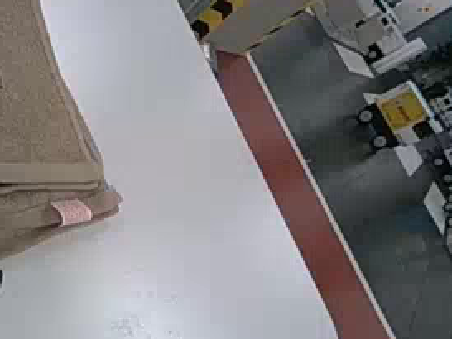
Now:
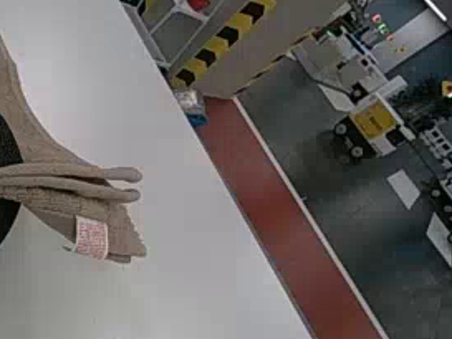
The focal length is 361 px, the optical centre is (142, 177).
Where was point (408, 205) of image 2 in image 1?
[409, 172]
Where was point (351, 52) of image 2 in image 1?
[373, 9]
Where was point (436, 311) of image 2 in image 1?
[421, 275]
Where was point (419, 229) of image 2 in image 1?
[417, 196]
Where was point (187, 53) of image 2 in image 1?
[204, 3]
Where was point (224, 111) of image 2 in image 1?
[236, 67]
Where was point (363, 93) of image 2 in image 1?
[379, 55]
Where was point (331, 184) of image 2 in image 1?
[336, 147]
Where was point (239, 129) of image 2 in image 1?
[249, 87]
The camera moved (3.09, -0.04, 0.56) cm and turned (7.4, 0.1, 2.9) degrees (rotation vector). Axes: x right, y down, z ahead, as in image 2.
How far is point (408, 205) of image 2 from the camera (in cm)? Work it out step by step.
In image 1: (409, 172)
Lens distortion: small
Without the rotation = (409, 172) rotated by (-7.4, -0.1, -2.9) degrees = (410, 205)
Parallax in x = 410 - 408 = 2 px, too small to triangulate
Estimated depth ≈ 560.6 cm
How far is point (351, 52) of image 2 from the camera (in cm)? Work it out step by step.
In image 1: (373, 9)
Lens distortion: small
Without the rotation = (373, 9) rotated by (-7.4, -0.1, -2.9) degrees = (353, 52)
Parallax in x = 353 - 351 = 2 px, too small to triangulate
Estimated depth ≈ 761.6 cm
